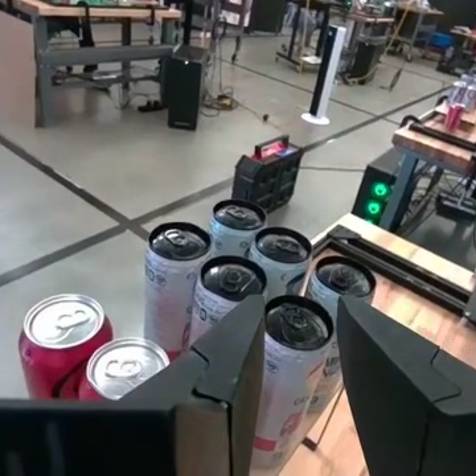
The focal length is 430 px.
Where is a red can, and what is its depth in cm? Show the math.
Location: (68, 329)
Endpoints: (19, 346), (99, 346)
Size in pixels = 99 - 19 = 80 px
Physical size: about 5.4 cm
Depth = focal length * physical size / size in pixels = 430 * 5.4 / 80 = 29.0 cm
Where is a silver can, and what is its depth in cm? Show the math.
Location: (282, 250)
Endpoints: (254, 263), (310, 263)
Size in pixels = 310 - 254 = 56 px
Physical size: about 4.9 cm
Depth = focal length * physical size / size in pixels = 430 * 4.9 / 56 = 37.6 cm
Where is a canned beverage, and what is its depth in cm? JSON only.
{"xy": [296, 321], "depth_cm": 31.0}
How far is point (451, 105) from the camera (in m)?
2.045
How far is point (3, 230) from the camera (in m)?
2.125
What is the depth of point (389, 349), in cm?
7.4
